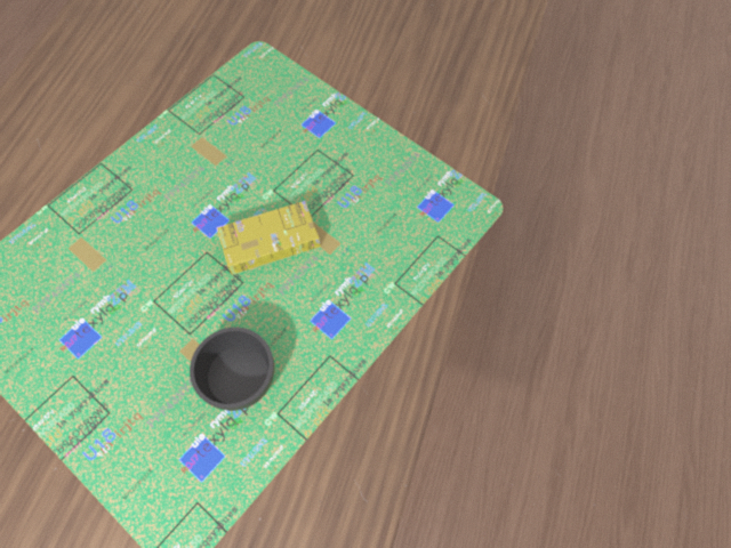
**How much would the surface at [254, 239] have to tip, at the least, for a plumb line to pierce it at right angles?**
0°

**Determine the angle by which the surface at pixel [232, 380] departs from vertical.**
90°

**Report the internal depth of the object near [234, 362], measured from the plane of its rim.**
30 mm

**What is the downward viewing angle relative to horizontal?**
65°

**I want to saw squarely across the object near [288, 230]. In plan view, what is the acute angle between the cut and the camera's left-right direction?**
69°

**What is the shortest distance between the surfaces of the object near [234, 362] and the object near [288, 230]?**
69 mm

